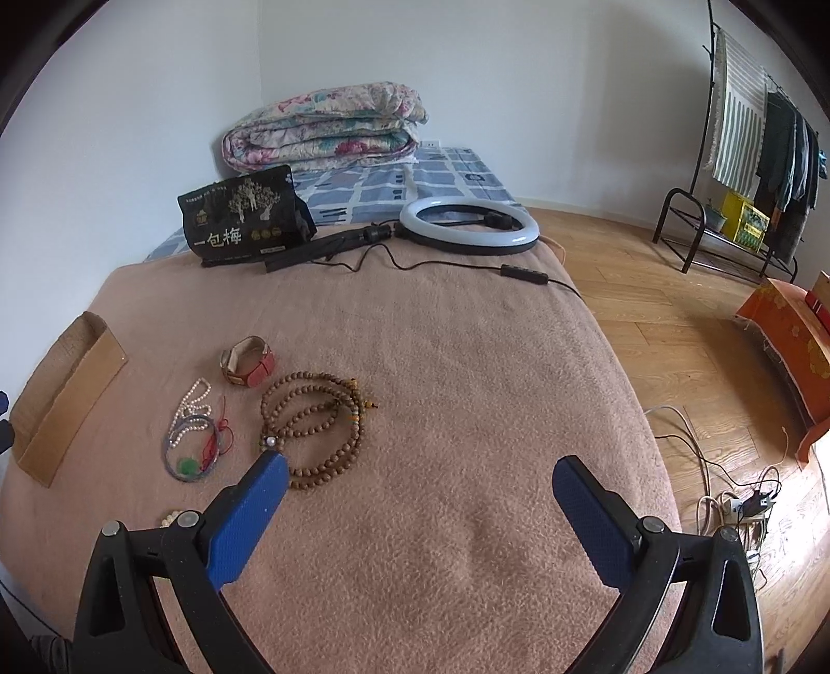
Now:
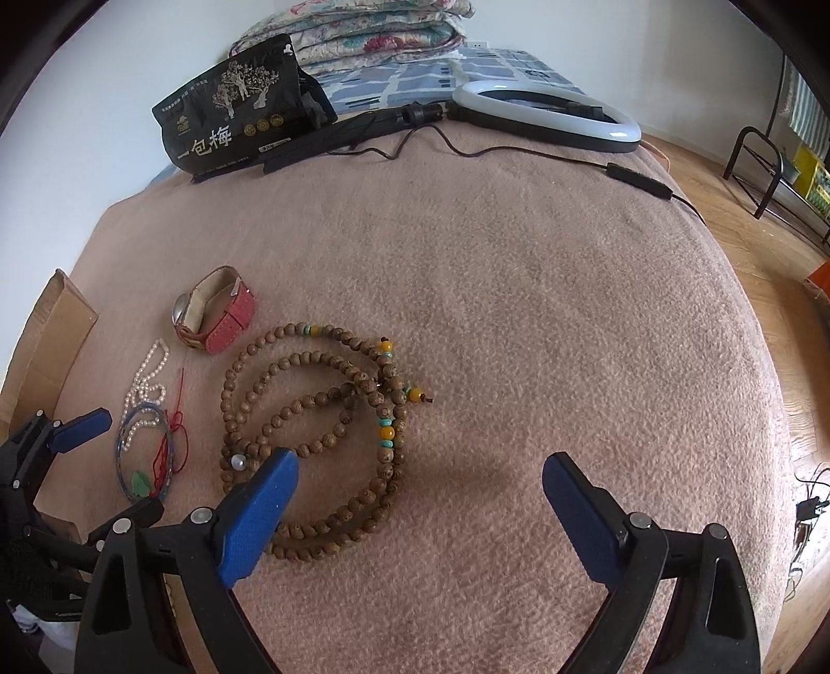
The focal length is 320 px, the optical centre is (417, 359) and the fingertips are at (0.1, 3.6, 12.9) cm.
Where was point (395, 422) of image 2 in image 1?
[359, 413]
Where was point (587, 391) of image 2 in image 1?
[460, 399]
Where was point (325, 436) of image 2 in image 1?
[323, 423]
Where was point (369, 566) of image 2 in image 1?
[346, 487]
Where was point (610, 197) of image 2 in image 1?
[496, 291]
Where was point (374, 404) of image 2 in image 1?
[349, 405]
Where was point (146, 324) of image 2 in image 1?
[183, 367]
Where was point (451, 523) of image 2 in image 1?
[388, 463]
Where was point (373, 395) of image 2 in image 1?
[348, 401]
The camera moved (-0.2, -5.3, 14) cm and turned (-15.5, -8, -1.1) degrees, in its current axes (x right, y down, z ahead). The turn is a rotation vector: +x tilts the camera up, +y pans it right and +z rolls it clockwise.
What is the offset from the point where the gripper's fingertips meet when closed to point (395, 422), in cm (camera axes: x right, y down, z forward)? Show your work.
Match in image 1: (359, 413)
Lens distortion: small
Without the rotation = (359, 413) rotated by (15.5, 8, 1.1) degrees = (405, 325)
Disparity in y = 325 - 422 = -97 px
Pixels from centre = 325 - 359 = -34 px
Depth = (focal length * move down - pixels from centre * move ahead) / disparity = (320 * (-5.3) - (-34) * 14) / (-97) = (-1696 - (-476)) / (-97) = -1220 / (-97) = 12.6 cm
Right of the camera = (x - centre x) * depth / focal length = (395 - 417) * 12.6 / 320 = -0.9 cm
Down from the camera = (y - centre y) * depth / focal length = (422 - 359) * 12.6 / 320 = 2.5 cm
From the fingertips = (right, down, depth) - fingertips = (-0.9, 2.5, 12.6) - (0.1, 3.6, 12.9) = (-1.0, -1.1, -0.3) cm
Between the fingers? maybe
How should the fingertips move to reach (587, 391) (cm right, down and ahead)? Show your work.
Match in image 1: (460, 399)
Lens distortion: too large to triangulate
Estimated depth ≈ 13.5 cm
Right of the camera ≈ 8.0 cm
Down from the camera ≈ 1.5 cm
From the fingertips = (right, down, depth) - fingertips = (8.0, 1.5, 13.5) - (0.1, 3.6, 12.9) = (7.9, -2.1, 0.6) cm
Between the fingers? no
